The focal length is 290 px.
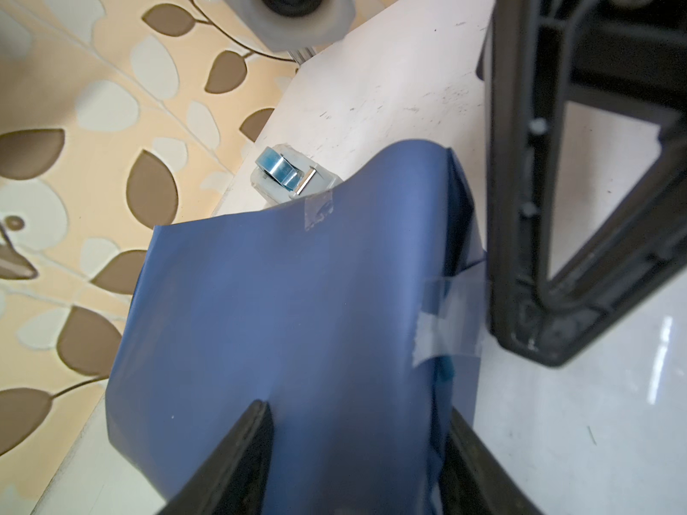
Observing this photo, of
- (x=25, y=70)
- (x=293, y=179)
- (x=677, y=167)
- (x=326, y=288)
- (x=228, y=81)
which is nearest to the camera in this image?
(x=677, y=167)

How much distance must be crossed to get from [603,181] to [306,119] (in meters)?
0.391

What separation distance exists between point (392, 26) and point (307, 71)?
8.45 inches

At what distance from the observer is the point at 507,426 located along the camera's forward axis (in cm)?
11.9

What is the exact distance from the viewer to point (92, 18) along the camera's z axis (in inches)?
16.23

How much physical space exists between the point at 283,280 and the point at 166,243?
143 millimetres

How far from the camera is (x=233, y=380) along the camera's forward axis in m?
0.127

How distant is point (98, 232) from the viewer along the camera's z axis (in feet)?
1.385

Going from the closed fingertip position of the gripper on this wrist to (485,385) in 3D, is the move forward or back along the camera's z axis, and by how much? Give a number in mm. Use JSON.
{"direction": "forward", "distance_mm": 35}

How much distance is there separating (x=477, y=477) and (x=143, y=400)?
0.613ft

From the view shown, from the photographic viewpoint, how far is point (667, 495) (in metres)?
0.086

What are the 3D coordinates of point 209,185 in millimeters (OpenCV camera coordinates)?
(-242, -122, 531)

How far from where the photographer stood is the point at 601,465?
97 mm

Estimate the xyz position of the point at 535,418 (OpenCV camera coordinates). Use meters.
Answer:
(0.078, 0.061, 0.114)

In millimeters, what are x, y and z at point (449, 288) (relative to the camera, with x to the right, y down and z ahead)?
(33, 9, 89)

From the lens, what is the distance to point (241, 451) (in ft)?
0.241

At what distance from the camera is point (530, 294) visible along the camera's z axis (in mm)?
68

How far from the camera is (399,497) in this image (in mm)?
71

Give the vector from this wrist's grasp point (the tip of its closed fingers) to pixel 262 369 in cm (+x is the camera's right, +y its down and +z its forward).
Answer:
(-3.6, -0.8, 2.2)

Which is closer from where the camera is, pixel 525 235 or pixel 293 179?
pixel 525 235

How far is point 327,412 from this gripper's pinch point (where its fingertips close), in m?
0.011

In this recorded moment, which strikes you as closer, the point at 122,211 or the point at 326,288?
the point at 326,288

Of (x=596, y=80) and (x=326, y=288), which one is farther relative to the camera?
(x=326, y=288)

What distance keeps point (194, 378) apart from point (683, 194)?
0.604 feet

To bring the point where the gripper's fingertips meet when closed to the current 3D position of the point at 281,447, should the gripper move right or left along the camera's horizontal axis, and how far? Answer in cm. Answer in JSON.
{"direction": "left", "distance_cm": 2.5}

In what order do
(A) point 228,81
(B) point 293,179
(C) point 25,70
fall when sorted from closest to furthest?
(B) point 293,179
(C) point 25,70
(A) point 228,81

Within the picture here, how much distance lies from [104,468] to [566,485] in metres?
0.413
